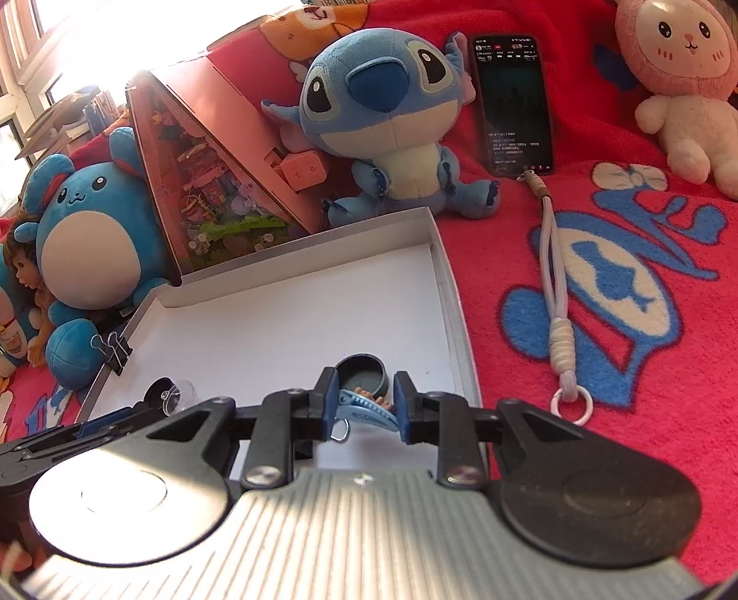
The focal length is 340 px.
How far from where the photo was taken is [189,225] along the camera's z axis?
339mm

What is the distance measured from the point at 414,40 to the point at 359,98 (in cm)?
7.7

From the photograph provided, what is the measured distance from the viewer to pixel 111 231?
0.297 m

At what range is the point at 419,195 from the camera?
0.943ft

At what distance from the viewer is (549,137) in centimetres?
31.0

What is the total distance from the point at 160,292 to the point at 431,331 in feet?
0.952

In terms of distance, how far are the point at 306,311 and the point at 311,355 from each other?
0.046 meters

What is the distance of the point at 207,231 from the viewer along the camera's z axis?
1.117 ft

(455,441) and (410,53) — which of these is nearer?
(455,441)

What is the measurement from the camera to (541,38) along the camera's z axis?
10.30 inches

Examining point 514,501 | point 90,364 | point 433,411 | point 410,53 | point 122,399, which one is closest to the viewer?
point 514,501

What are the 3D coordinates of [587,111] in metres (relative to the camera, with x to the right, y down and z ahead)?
(0.255, -0.208, 0.290)

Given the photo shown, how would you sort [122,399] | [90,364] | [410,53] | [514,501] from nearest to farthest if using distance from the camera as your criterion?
[514,501] → [410,53] → [122,399] → [90,364]

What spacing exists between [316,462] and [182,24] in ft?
2.364

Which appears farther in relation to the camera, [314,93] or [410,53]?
[314,93]

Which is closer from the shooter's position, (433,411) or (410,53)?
(433,411)

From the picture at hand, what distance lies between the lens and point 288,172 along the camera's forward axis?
12.37 inches

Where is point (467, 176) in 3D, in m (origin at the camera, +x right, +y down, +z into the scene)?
(0.109, -0.123, 0.336)

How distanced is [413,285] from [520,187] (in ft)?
0.577

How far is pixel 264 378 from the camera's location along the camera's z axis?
0.224 metres

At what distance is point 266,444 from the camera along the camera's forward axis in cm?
6.8

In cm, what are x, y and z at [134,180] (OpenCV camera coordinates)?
(-26.5, -13.1, 31.7)

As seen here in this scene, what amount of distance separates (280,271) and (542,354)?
0.735ft
